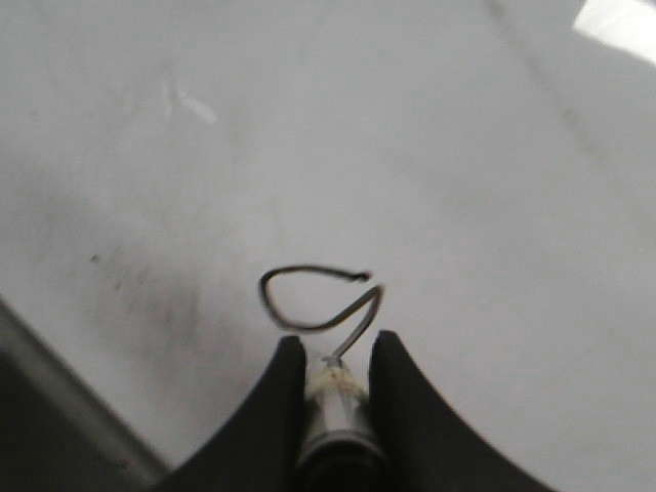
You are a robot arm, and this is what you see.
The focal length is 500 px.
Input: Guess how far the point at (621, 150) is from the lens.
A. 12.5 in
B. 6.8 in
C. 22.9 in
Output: B. 6.8 in
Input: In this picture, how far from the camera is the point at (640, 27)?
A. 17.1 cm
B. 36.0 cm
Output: A. 17.1 cm
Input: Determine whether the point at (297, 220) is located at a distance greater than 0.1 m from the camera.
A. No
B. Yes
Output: B. Yes
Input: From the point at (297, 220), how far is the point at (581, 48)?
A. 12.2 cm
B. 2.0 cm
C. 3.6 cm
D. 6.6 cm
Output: A. 12.2 cm
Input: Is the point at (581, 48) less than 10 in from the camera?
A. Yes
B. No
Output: A. Yes
